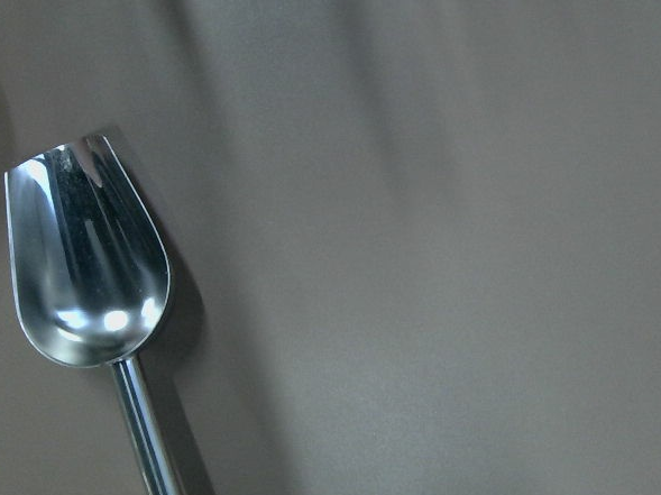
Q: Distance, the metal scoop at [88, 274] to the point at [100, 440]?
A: ~0.123 m
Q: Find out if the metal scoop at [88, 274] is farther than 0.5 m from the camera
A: No
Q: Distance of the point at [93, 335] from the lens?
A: ~0.318 m
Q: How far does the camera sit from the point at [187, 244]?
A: ~0.352 m
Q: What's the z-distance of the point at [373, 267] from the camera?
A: ~0.350 m
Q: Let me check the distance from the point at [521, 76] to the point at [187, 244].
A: ~0.248 m
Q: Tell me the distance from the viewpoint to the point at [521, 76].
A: ~0.341 m
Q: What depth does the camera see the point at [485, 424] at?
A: ~0.354 m
